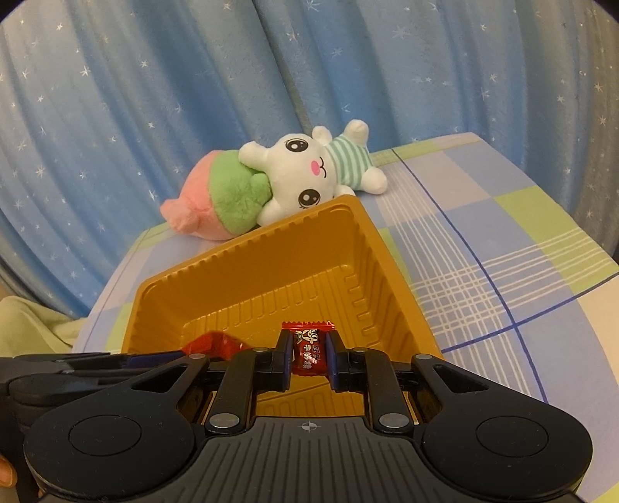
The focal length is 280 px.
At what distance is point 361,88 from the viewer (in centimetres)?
51.9

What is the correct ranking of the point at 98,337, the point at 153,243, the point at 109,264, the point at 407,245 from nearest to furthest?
the point at 407,245 → the point at 98,337 → the point at 153,243 → the point at 109,264

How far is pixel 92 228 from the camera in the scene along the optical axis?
0.698m

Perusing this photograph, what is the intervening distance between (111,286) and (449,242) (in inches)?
24.26

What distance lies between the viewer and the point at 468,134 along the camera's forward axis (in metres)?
0.455

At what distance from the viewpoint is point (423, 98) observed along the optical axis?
0.471 meters

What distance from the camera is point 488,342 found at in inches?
7.88

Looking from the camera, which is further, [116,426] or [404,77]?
[404,77]

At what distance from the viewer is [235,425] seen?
5.5cm

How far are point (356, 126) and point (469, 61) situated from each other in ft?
1.317

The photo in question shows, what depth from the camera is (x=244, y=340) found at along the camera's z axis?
289mm

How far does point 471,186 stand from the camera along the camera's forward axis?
0.343 m

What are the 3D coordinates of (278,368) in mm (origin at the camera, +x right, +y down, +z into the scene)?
(-10, 33, 92)

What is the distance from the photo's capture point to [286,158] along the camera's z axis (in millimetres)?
359

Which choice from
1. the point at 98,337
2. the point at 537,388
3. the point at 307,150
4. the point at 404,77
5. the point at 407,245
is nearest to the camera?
the point at 537,388

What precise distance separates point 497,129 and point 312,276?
63.7cm

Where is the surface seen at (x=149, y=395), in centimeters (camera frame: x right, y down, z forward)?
(-4.1, 3.3, 6.1)

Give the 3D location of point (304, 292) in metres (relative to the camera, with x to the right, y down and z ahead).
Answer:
(-0.005, 0.026, 0.304)

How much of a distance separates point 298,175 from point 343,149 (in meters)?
0.079

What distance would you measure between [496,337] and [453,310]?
48 mm

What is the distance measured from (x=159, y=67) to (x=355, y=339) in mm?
633

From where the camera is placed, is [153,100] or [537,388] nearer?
[537,388]

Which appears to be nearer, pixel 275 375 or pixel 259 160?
pixel 275 375
